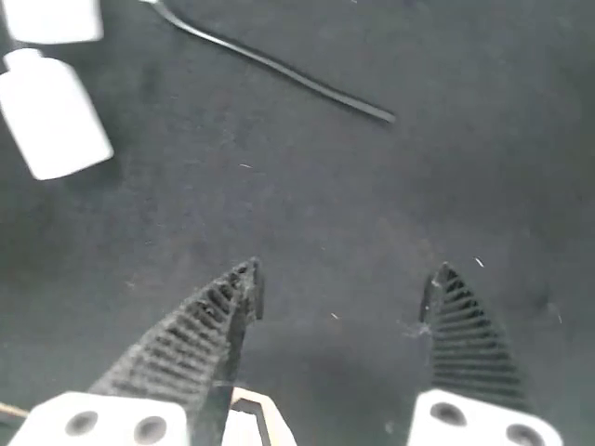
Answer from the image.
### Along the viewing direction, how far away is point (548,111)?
21.8 cm.

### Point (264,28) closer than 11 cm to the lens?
No.

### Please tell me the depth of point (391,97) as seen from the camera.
21.3 cm.

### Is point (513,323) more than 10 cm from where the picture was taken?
Yes.

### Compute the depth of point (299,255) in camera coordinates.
22.8 cm.

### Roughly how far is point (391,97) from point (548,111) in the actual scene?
8.2 cm.

